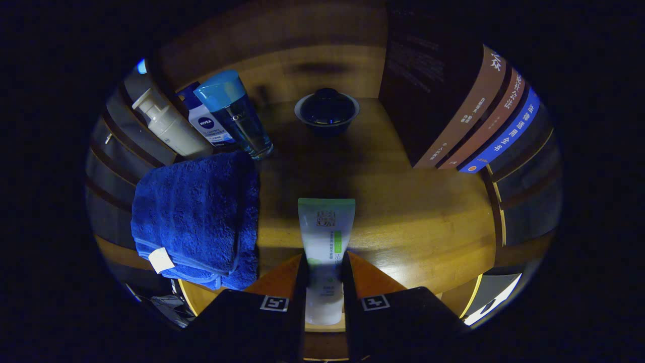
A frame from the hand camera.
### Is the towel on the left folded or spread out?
Folded

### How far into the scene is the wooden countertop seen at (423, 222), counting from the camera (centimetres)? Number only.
16.0

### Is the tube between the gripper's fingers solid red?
No, the tube is mostly white with green at its end.

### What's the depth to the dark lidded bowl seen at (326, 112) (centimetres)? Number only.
16.0

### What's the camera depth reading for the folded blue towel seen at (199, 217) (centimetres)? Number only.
11.3

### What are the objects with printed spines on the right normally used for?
Reading

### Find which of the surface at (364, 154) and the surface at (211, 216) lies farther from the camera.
surface at (364, 154)

